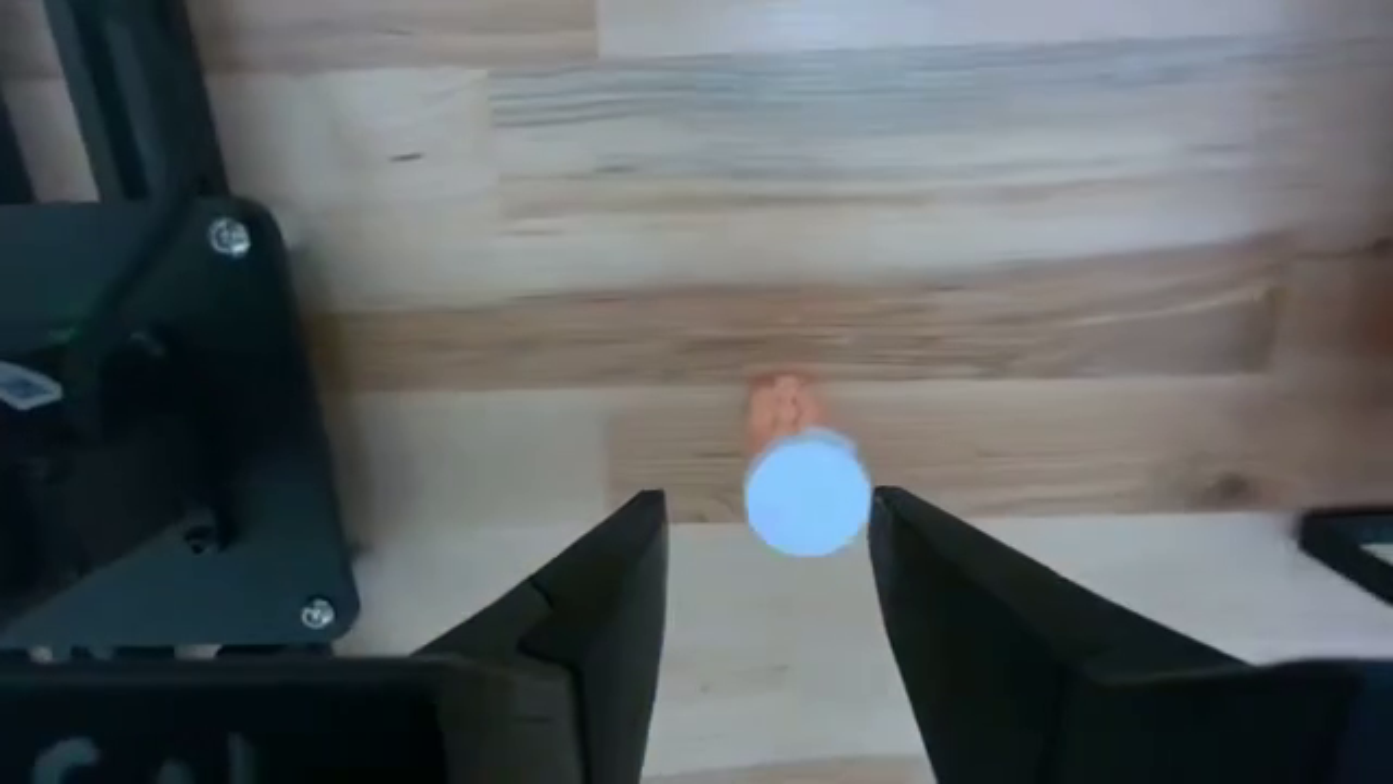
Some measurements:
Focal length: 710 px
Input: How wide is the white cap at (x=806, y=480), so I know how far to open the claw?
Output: 1 in.
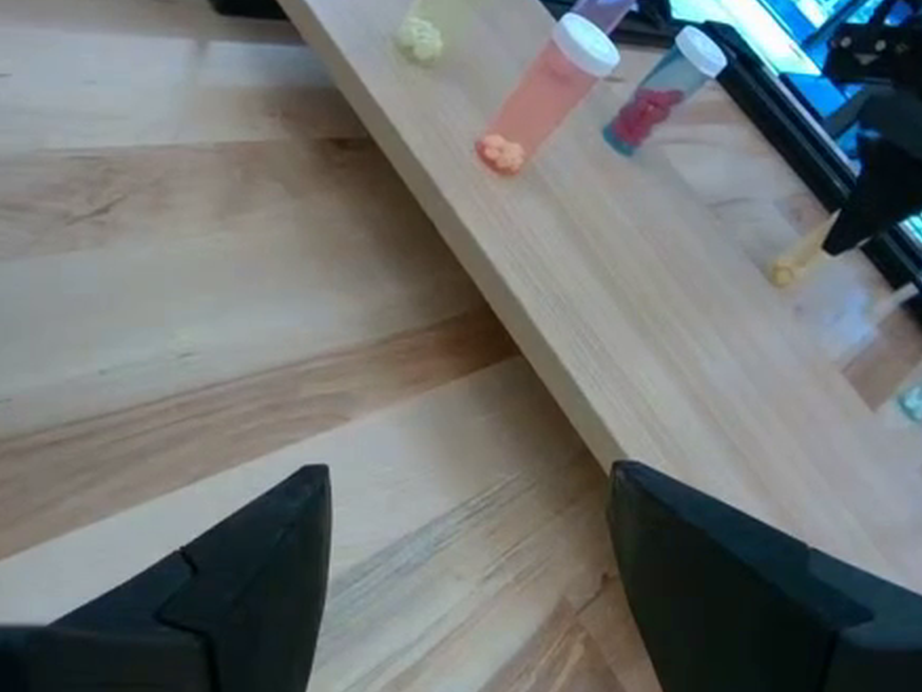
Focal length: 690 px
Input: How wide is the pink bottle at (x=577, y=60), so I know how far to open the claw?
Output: 1 in.
